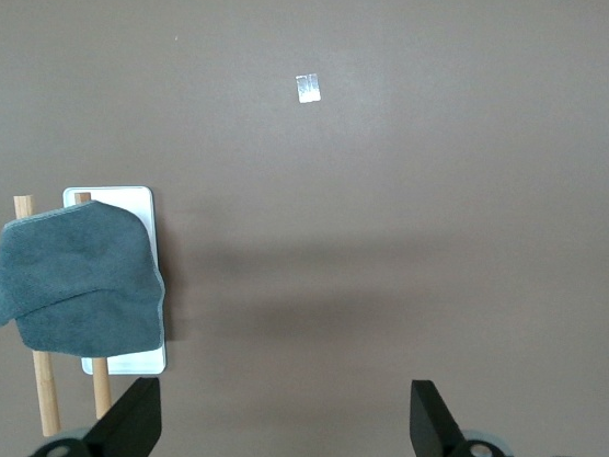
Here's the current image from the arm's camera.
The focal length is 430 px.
Input: distance from camera to the small silver tape square located at (x=309, y=88), in cm?
Output: The small silver tape square located at (x=309, y=88) sits about 48.9 centimetres away.
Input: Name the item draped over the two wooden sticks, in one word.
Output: Cloth
Input: What's the camera's distance to the cloth located at (x=76, y=282), in cm?
Output: Depth: 40.3 centimetres.
Input: How much further away from here is the point at (x=592, y=341) than the point at (x=84, y=233), in cm?
Output: It's 12.1 centimetres deeper.
Input: distance from camera to the point at (x=563, y=289), in cm?
Output: The camera is 51.9 centimetres from the point at (x=563, y=289).
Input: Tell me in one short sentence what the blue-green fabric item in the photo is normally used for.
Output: It is normally used for wiping or drying things.
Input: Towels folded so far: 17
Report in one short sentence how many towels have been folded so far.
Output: So far, 17 towels have been folded.
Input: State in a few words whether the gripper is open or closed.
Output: It is open.
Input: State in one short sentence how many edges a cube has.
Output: A cube has 12 edges.
